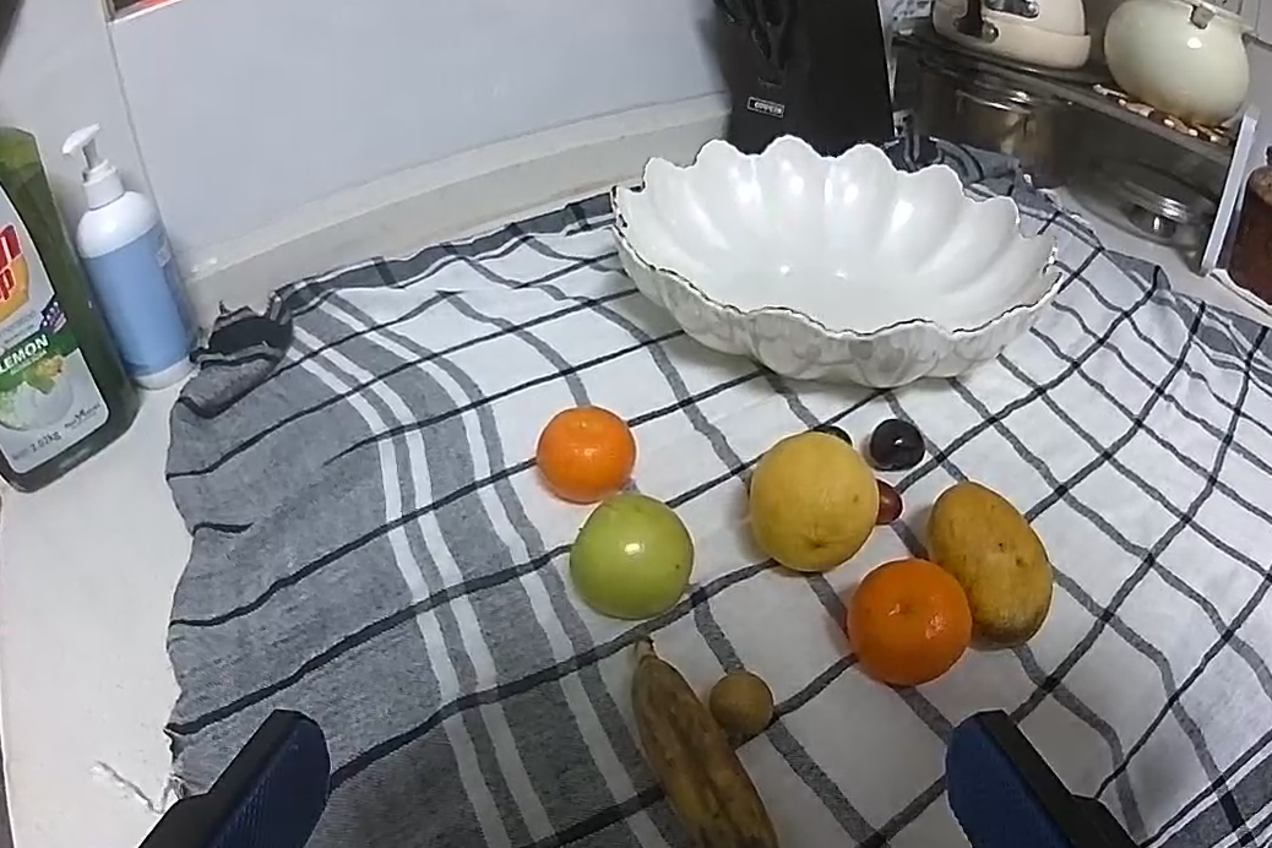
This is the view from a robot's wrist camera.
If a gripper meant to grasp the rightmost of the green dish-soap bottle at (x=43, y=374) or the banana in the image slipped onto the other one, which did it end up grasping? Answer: the green dish-soap bottle
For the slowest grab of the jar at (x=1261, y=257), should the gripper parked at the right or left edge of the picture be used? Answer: left
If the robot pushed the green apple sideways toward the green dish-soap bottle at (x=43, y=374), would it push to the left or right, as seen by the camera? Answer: left
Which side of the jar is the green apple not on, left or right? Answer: right
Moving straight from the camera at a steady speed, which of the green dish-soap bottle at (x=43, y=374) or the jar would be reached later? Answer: the jar
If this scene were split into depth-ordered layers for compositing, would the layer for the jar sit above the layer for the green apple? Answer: no
